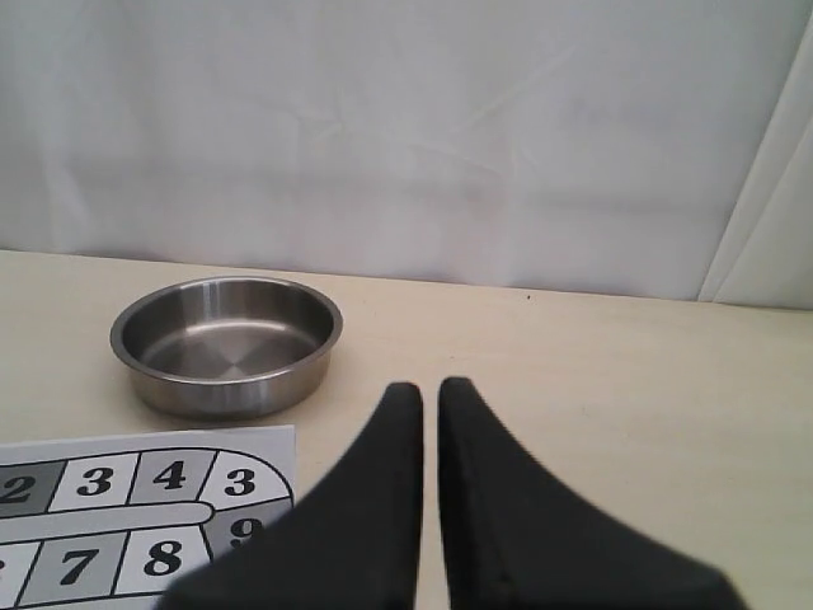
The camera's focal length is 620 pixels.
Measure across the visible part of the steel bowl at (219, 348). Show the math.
Real size ~ 15.8 cm
Edge pixels: (113, 348), (330, 348)
Size in the image = 330 - 113 = 217 px
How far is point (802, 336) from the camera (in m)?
0.67
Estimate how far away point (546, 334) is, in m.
0.63
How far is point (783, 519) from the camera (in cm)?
41.7
